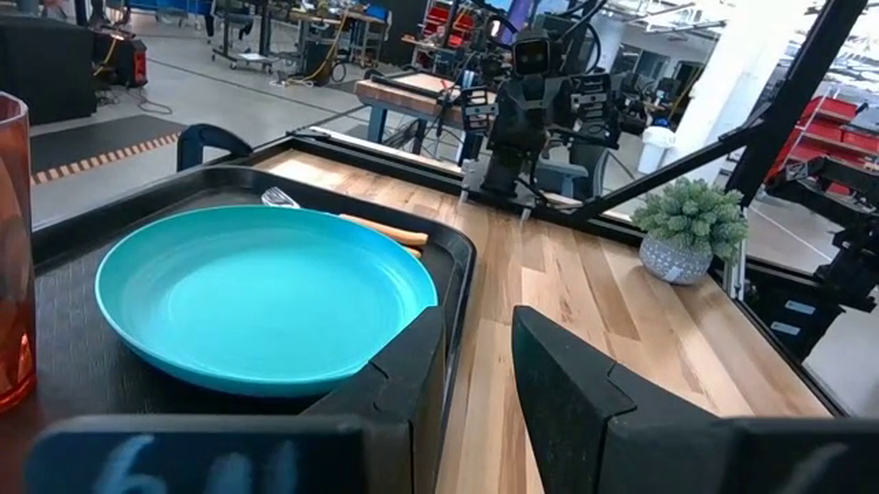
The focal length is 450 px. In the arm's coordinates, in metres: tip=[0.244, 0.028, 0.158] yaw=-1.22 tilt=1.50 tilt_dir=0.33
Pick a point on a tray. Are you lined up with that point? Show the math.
Tray: pixel (96, 382)
Spot straight below the gripper: below the image
Error right in the image ≈ -0.191 m
Error up in the image ≈ 0.122 m
Image right, in the arm's axes = (cos(yaw), sin(yaw)) = (cos(-1.22), sin(-1.22)) = (0.344, -0.939)
Image up, in the arm's axes = (-sin(yaw), cos(yaw)) = (0.939, 0.344)
Move = error right × image right + error up × image up = -0.191 × (0.344, -0.939) + 0.122 × (0.939, 0.344) = (0.049, 0.221) m
Target = tip + move = (0.244, 0.028) + (0.049, 0.221) = (0.293, 0.249) m
Distance to move = √(0.049² + 0.221²) = 0.226 m
Lined up (within 0.02 m)? 0.226 ≥ 0.02, so no
